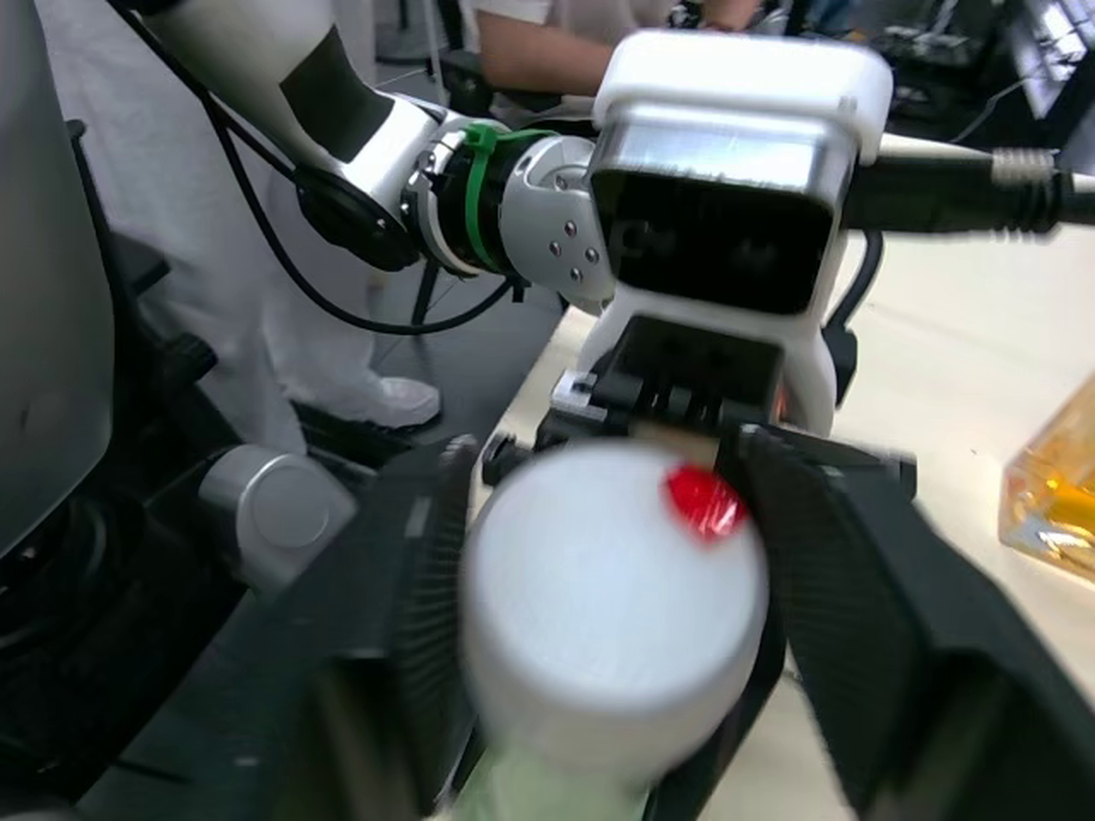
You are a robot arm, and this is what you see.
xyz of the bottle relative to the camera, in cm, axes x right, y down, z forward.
[22.5, 4.5, 29.6]
